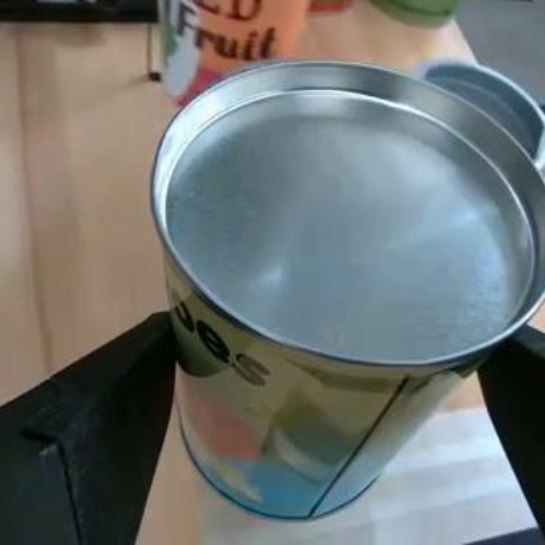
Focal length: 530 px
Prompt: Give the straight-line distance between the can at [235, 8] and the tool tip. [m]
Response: Estimated at 0.15 m.

